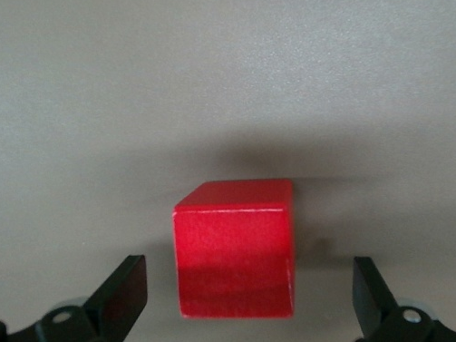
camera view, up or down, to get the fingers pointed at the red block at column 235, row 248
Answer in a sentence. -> Judging by the wrist camera, the tool tip reaches alignment with the red block at column 235, row 248 by moving up.
